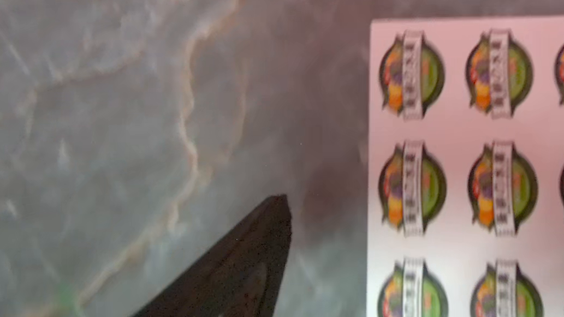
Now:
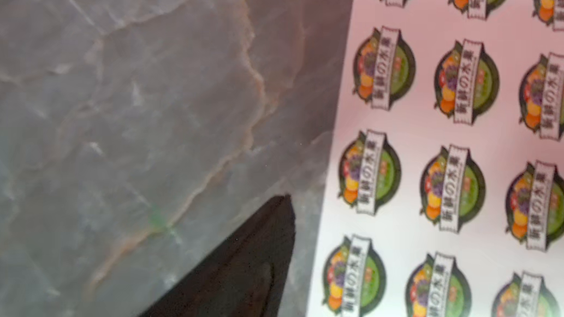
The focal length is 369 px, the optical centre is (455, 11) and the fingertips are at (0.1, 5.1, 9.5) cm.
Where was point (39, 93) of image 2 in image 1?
out of view
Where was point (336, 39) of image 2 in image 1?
[277, 115]
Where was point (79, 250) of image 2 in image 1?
out of view
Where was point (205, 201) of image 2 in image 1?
[118, 282]
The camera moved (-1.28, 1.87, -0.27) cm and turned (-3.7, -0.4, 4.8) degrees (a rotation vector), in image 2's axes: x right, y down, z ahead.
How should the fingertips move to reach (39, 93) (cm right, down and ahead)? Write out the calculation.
In image 1: out of view, so can't triangulate
Estimated depth ≈ 12.3 cm
Right of the camera = (x - centre x) * depth / focal length = (39 - 455) * 12.3 / 369 = -13.9 cm
Down from the camera = (y - centre y) * depth / focal length = (93 - 11) * 12.3 / 369 = 2.7 cm
From the fingertips = (right, down, depth) - fingertips = (-13.9, 2.7, 12.3) - (0.1, 5.1, 9.5) = (-14.0, -2.4, 2.8) cm
Between the fingers? no
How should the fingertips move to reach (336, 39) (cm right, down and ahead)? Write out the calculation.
In image 1: (277, 115)
Lens distortion: small
With the camera's turn undone = (277, 115) rotated by (3.7, 0.4, -4.8) degrees = (291, 103)
Disparity in y = 103 - 39 = 64 px
Pixels from centre = 103 - 11 = 92 px
Depth = (focal length * move down - pixels from centre * move ahead) / disparity = (369 * 1.87 - 92 * (-0.27)) / 64 = (690.03 - (-24.84)) / 64 = 714.87 / 64 = 11.2 cm
Right of the camera = (x - centre x) * depth / focal length = (336 - 455) * 11.2 / 369 = -3.6 cm
Down from the camera = (y - centre y) * depth / focal length = (39 - 11) * 11.2 / 369 = 0.8 cm
From the fingertips = (right, down, depth) - fingertips = (-3.6, 0.8, 11.2) - (0.1, 5.1, 9.5) = (-3.7, -4.3, 1.7) cm
Between the fingers? no
